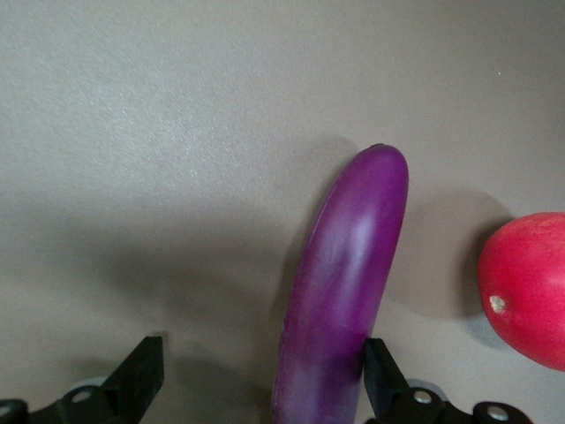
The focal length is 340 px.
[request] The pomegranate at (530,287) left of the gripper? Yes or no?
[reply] no
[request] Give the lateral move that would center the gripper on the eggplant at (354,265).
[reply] My estimate is 1.5 in to the right.
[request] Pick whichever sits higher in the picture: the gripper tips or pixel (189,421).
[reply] In the picture, the gripper tips appear higher than pixel (189,421).
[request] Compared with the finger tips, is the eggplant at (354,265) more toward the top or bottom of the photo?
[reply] The eggplant at (354,265) is nearer the top of the photo than the finger tips.
